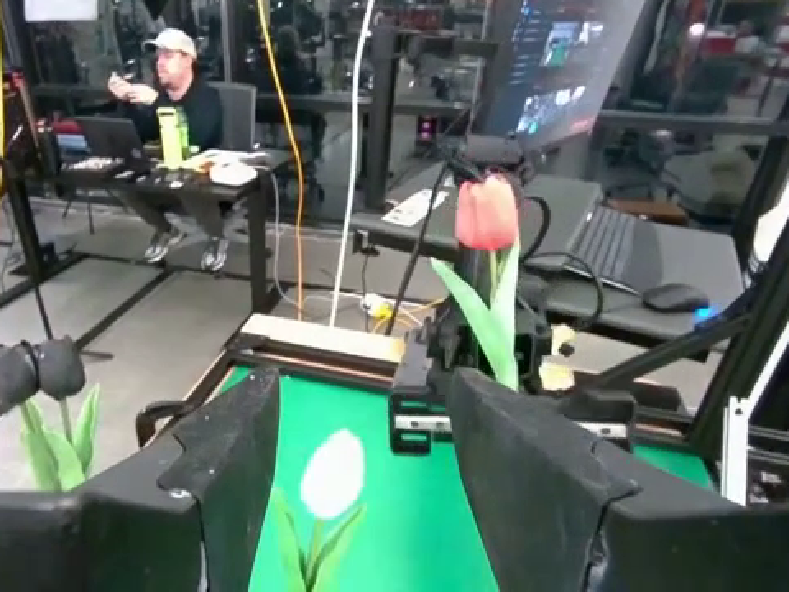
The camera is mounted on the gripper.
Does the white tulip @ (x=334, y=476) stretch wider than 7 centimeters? nope
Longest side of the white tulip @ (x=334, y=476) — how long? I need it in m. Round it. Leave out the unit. 0.05
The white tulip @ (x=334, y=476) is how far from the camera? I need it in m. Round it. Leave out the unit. 0.30
